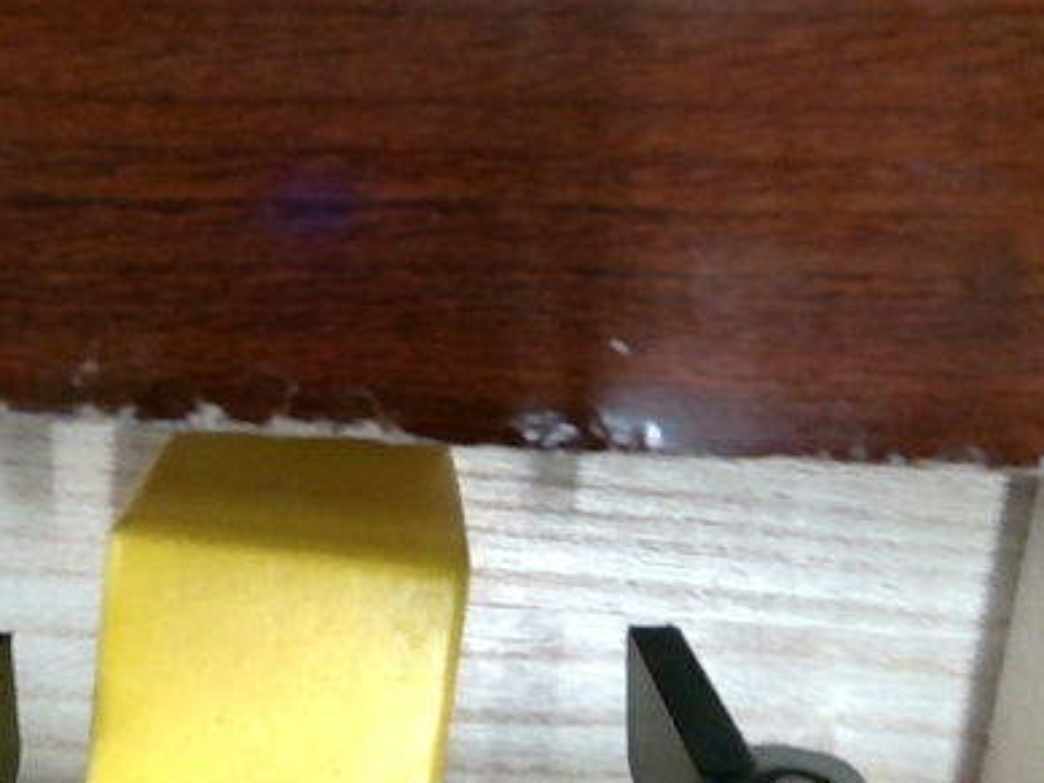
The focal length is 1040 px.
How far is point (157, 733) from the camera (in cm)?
13.9
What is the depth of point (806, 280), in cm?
9.4
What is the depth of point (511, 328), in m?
0.095
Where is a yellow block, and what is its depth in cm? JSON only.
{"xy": [285, 580], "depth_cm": 13.8}
